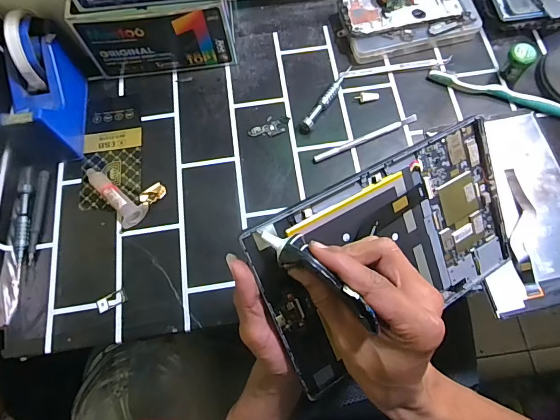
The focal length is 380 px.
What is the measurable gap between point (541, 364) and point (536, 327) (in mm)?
103

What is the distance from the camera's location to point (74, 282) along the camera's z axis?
426 millimetres

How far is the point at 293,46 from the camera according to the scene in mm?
528

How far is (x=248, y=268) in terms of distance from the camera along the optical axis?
262mm

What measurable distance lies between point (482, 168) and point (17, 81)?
1.664 ft

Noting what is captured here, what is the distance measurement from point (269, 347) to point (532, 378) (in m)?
1.155

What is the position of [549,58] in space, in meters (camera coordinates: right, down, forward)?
(0.347, -0.195, 0.479)

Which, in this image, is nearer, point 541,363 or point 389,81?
point 389,81

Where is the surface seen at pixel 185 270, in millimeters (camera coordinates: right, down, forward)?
(-102, 67, 425)

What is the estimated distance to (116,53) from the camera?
1.588ft

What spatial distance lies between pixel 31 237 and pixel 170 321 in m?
0.186

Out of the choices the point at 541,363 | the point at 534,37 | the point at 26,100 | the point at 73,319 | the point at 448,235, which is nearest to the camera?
the point at 448,235

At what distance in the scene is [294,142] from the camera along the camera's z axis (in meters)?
0.474

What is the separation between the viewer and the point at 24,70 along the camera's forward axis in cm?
44.6

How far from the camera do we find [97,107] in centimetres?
51.0

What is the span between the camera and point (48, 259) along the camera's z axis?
1.442 feet

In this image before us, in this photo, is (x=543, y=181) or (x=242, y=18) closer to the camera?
(x=543, y=181)

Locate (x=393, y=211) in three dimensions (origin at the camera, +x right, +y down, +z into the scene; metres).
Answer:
(0.091, 0.001, 0.303)

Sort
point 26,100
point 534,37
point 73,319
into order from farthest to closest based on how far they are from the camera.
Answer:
point 534,37 > point 26,100 > point 73,319

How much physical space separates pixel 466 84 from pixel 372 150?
0.155 metres

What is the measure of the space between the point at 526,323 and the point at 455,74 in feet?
3.184

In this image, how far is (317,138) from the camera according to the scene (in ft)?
1.560

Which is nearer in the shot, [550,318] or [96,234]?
[96,234]
